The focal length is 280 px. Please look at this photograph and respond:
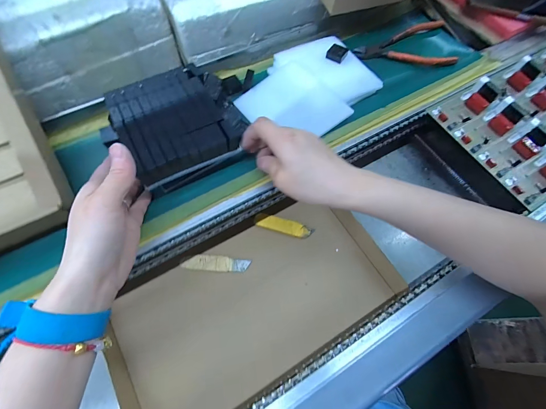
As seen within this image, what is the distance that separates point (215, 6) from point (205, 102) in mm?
195

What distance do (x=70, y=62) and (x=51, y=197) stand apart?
0.230 meters

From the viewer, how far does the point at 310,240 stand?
0.424m

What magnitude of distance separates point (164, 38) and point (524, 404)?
1.099 metres

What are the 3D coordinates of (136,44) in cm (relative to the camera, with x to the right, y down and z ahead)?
(-20.6, -24.1, 41.5)

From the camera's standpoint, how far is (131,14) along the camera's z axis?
0.380 meters

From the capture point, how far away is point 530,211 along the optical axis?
1.137 ft

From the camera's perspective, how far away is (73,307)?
194 mm

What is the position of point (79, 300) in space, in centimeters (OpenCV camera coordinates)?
(-13.8, 6.9, 19.7)

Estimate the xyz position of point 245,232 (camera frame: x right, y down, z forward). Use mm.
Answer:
(-42, 43, 424)

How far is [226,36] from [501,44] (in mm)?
462

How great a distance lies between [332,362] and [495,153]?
0.365m

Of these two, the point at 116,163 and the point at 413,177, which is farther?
the point at 413,177

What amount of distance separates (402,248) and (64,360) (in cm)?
42.6

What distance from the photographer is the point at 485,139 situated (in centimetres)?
38.7

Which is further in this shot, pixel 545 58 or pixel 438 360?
pixel 438 360

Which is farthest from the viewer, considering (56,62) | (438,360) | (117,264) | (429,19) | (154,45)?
(438,360)

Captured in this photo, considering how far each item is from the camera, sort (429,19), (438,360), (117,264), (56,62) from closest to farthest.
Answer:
(117,264) < (56,62) < (429,19) < (438,360)

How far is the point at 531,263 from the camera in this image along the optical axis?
0.238m

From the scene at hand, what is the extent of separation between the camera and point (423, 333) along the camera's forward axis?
10.66 inches

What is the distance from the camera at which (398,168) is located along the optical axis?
0.497 meters

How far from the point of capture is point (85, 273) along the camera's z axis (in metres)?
0.201

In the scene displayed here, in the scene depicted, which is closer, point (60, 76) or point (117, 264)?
point (117, 264)
